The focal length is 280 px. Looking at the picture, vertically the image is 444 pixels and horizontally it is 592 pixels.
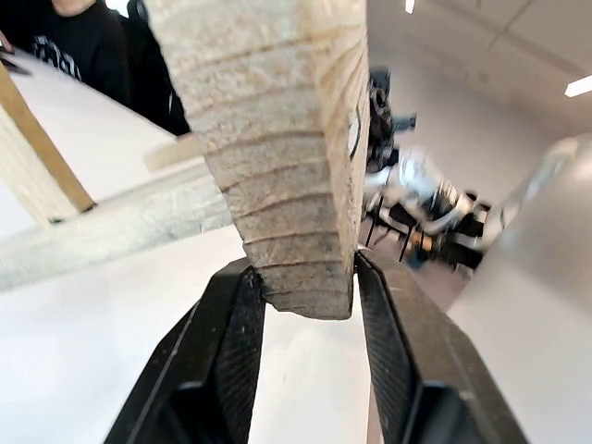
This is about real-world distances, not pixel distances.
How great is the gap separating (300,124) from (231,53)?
1.9 cm

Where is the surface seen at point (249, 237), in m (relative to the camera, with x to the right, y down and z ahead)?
(-0.015, -0.001, 0.076)

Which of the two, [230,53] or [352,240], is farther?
[352,240]

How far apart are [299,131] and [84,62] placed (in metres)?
1.120

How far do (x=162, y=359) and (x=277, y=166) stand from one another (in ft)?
0.162

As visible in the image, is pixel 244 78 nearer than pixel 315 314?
Yes

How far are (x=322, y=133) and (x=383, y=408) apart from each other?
0.066 m

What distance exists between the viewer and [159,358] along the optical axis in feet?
0.198

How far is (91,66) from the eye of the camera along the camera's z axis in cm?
82.9

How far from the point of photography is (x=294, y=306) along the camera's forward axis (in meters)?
0.090

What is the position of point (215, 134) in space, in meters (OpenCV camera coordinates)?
(-0.020, -0.024, 0.064)

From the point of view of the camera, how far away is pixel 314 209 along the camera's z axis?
0.069 m

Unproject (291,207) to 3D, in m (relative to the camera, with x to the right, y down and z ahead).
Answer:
(-0.003, -0.008, 0.070)

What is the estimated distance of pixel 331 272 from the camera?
0.262 ft

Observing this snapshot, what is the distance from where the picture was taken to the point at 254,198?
0.228 feet

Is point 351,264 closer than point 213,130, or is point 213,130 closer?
point 213,130

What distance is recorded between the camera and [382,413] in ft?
0.224

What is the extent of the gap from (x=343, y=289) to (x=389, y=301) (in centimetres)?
2.0

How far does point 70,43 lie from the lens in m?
0.811

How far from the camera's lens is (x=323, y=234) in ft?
0.239
